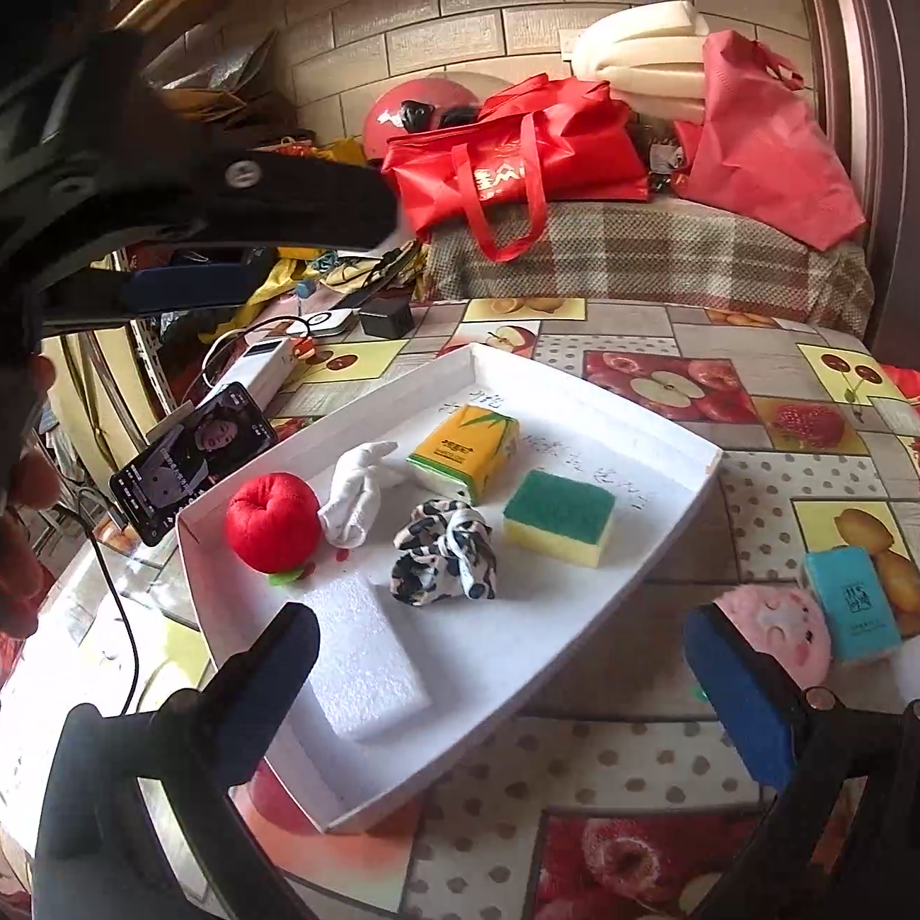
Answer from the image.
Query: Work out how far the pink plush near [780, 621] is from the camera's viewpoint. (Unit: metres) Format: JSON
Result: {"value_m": 0.168}
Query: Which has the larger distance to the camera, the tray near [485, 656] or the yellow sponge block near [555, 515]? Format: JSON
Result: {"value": "yellow sponge block"}
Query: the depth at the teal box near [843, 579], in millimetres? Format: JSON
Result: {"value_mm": 189}
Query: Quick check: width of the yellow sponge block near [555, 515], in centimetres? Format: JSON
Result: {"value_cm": 6.0}
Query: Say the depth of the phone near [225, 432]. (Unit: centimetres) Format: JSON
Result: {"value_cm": 33.2}
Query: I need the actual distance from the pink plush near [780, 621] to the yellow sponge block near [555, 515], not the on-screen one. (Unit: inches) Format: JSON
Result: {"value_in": 5.3}
